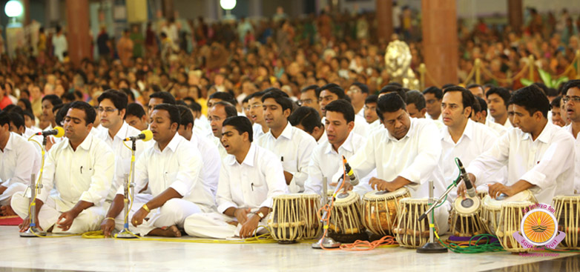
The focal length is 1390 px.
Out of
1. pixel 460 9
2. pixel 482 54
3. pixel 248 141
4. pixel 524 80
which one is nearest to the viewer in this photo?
pixel 248 141

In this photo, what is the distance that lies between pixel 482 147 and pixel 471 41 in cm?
2235

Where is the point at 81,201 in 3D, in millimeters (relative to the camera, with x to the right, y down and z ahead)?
(-1927, 605, 12908)

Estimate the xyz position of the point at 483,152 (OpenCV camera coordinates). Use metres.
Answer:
(1.72, 0.14, 12.34)

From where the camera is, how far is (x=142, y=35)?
41.3 m

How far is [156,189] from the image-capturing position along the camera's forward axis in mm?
13222

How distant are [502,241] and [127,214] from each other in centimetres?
376

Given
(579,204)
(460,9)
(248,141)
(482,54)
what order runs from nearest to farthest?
(579,204) → (248,141) → (482,54) → (460,9)

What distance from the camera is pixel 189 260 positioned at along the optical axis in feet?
34.4

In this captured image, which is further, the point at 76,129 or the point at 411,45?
the point at 411,45

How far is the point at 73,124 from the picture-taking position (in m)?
13.1

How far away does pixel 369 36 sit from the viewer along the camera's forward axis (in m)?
42.2

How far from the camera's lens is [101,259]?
10.7 m

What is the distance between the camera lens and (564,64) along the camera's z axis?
25701 millimetres

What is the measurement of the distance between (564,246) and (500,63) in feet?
55.4

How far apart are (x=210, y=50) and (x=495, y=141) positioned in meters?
22.7

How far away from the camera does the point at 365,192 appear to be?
12357 mm

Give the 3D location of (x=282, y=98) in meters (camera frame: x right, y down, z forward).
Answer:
(-0.08, -0.37, 13.93)

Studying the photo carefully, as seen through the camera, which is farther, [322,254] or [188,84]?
[188,84]

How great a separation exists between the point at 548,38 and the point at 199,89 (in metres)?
12.9

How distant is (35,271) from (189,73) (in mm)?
20492

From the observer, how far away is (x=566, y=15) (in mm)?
37309
